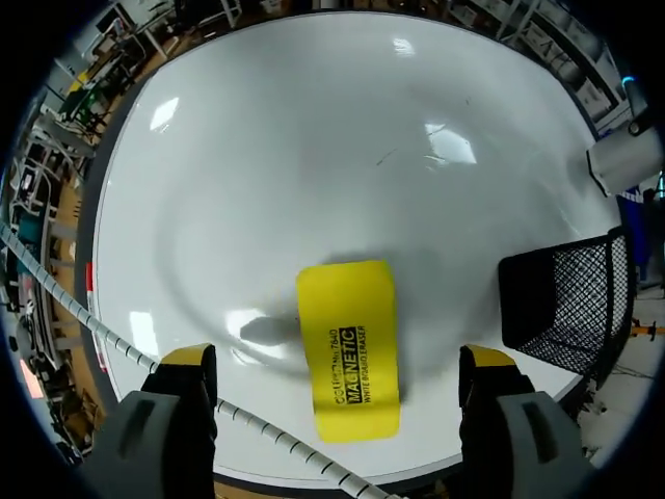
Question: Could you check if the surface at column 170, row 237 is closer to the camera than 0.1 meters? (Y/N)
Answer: N.

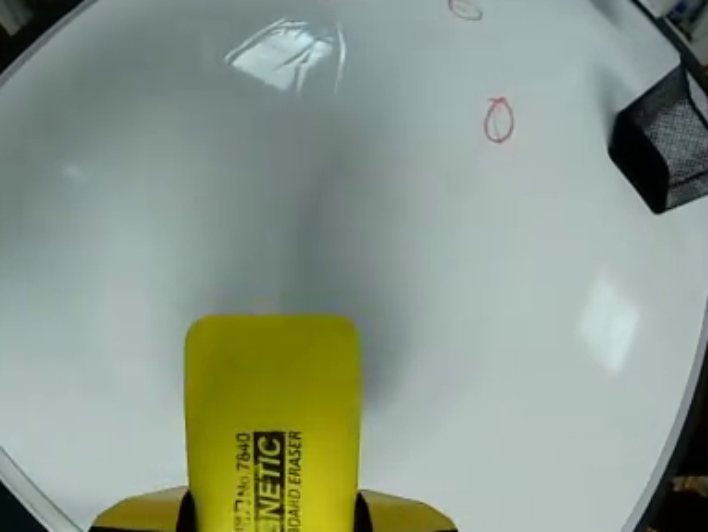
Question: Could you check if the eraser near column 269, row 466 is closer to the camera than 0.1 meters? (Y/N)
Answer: Y.

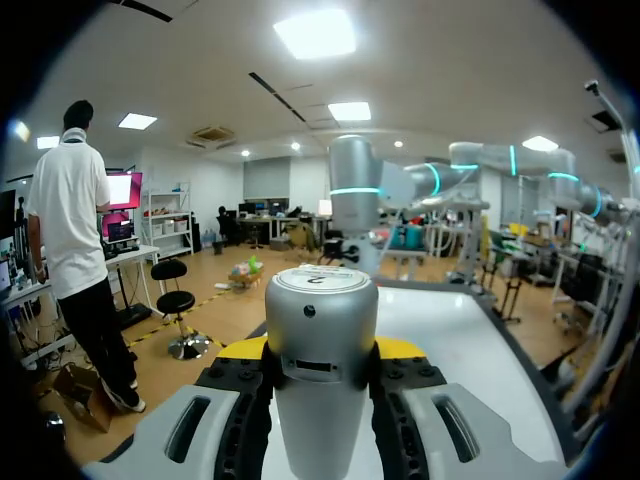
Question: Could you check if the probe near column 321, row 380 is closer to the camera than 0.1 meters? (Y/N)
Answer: Y.

